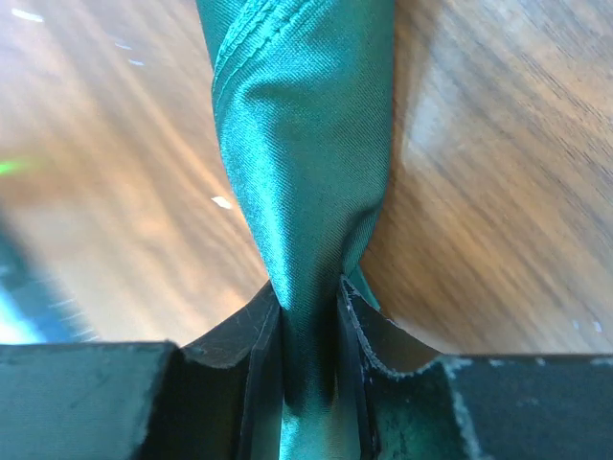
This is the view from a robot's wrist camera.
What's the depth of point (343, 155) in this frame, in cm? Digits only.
11.6
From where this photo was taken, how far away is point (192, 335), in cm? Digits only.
22.9
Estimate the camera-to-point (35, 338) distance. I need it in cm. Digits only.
39.4
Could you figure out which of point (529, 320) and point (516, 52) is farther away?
point (529, 320)
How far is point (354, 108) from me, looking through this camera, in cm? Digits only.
11.2
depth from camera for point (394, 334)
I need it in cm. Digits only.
8.6
